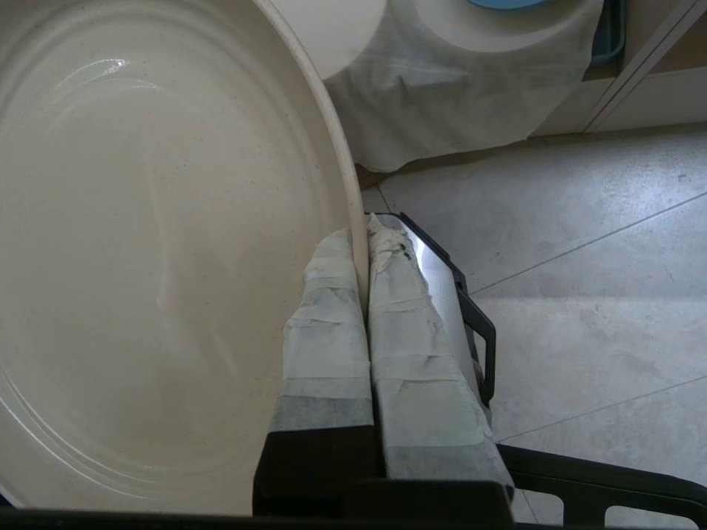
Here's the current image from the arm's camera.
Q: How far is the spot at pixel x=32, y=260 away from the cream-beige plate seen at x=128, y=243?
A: Close to 0.045 m.
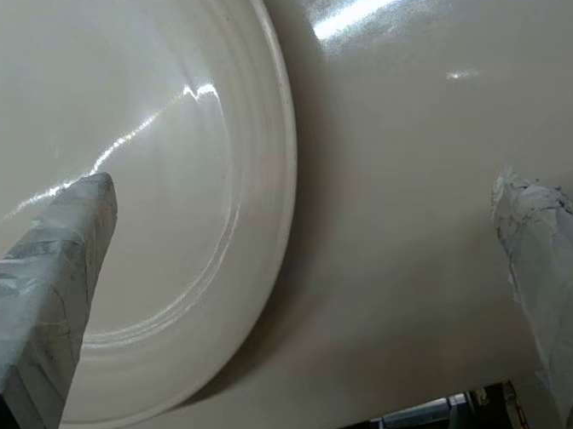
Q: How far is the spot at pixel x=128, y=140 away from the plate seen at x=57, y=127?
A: Close to 0.031 m.
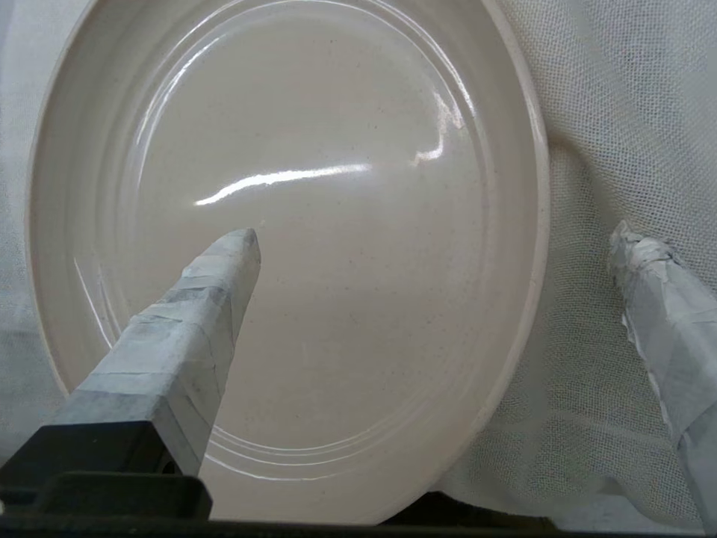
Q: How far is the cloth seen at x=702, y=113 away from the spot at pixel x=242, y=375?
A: Close to 0.153 m.
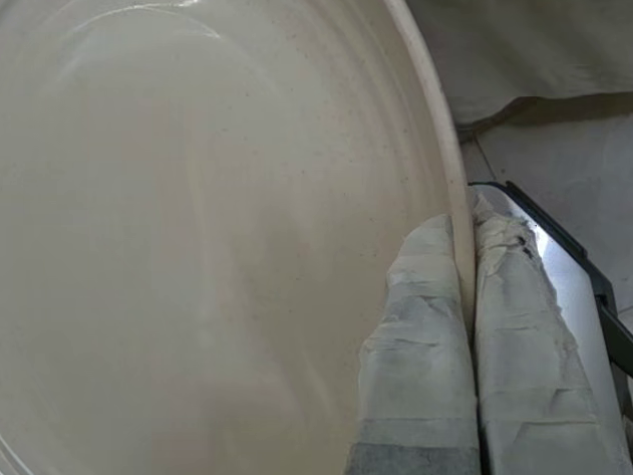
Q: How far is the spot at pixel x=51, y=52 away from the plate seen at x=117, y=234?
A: Close to 0.053 m.
